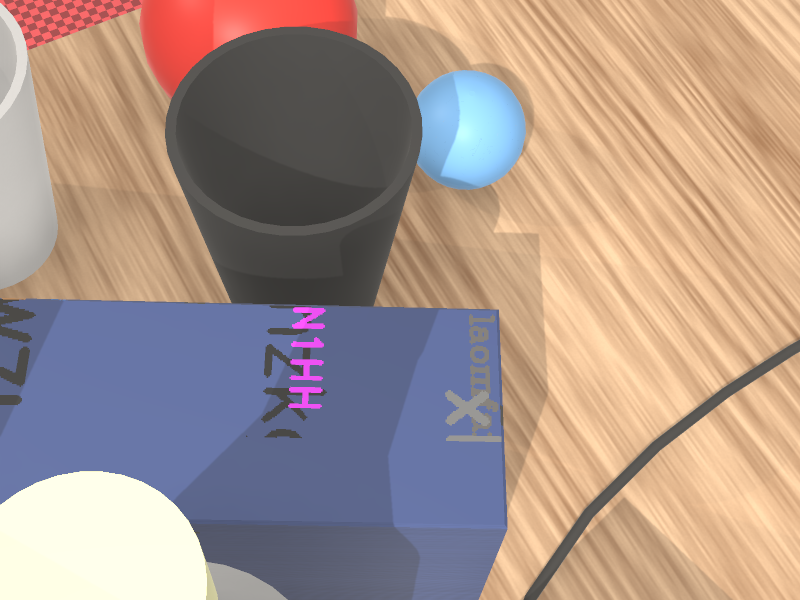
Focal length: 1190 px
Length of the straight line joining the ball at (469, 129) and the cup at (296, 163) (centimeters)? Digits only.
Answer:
6.1
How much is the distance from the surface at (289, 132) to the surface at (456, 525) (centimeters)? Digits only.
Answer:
15.4
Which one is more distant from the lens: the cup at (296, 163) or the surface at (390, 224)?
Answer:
cup at (296, 163)
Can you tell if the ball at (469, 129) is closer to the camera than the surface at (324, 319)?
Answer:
no
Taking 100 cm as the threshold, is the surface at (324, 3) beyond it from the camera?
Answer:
no
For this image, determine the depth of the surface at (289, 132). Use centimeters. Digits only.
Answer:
38.6
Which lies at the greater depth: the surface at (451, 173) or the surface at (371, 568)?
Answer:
surface at (451, 173)
